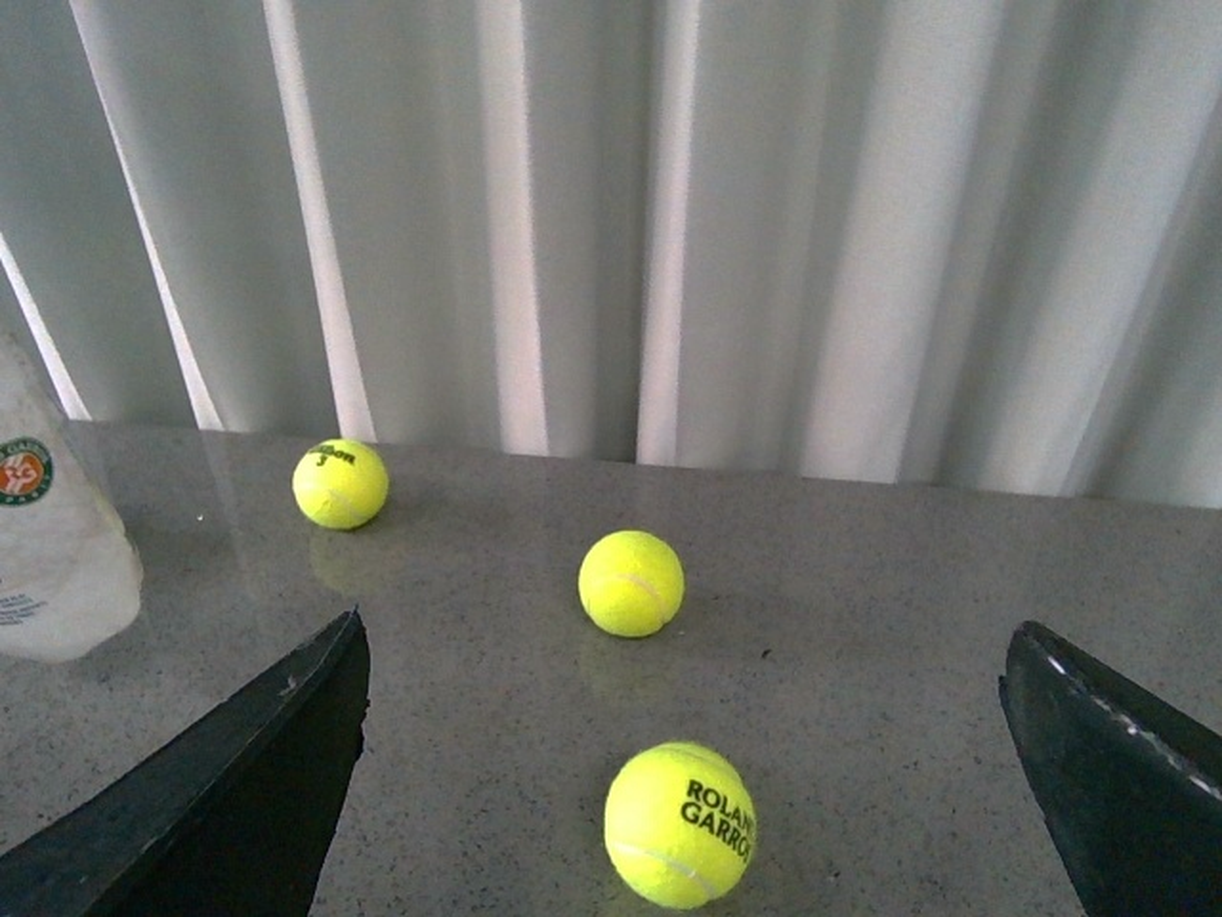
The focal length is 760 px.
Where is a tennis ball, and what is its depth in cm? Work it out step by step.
Pixel: (680, 812)
Opposite edges: (611, 859), (746, 792)
Size in the image = √((746 − 611)² + (859 − 792)²) = 151 px
Actual size ≈ 6.4 cm
Depth = focal length × actual size / size in the image = 760 × 6.4 / 151 = 32.2 cm
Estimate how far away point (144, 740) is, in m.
0.414
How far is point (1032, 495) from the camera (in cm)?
65.5
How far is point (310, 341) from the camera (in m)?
0.704
